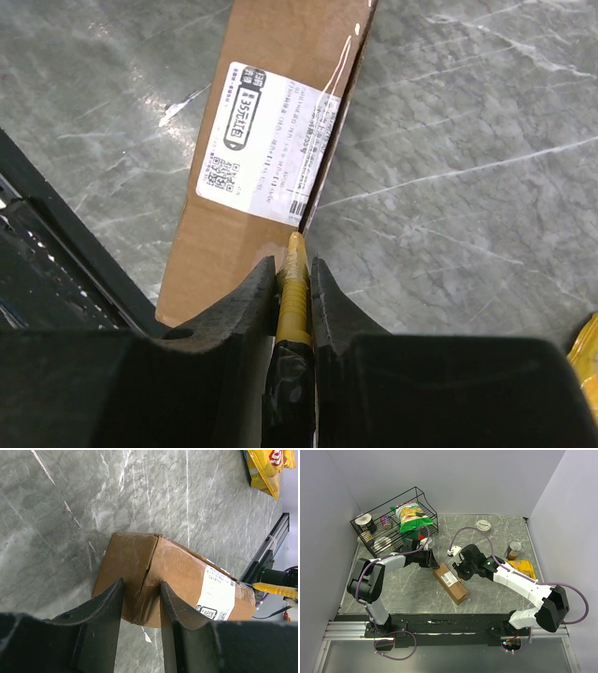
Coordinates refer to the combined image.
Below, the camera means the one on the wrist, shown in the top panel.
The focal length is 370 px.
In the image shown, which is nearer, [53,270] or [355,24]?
[355,24]

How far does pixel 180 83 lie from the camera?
0.269 meters

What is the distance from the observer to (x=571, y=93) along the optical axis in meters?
0.267

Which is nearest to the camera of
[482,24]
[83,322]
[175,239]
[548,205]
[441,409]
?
[441,409]

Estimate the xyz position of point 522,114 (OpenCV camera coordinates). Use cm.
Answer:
(16.1, -8.0, 27.0)

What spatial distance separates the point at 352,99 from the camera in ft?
0.885

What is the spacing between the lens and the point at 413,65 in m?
0.264

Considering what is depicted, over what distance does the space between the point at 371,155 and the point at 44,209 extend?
264 millimetres

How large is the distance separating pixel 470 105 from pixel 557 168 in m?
0.084

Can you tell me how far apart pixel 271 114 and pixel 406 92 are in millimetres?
123

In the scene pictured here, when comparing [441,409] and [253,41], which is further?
[253,41]

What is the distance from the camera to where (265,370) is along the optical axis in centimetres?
9.8

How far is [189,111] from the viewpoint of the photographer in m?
0.273

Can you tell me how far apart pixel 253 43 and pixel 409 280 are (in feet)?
0.684

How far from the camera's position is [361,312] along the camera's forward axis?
0.091m

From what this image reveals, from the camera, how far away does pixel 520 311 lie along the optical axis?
0.302 meters

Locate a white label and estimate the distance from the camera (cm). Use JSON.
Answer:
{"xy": [266, 140], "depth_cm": 19.9}

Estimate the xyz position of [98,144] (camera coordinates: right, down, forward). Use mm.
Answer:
(-159, -59, 279)
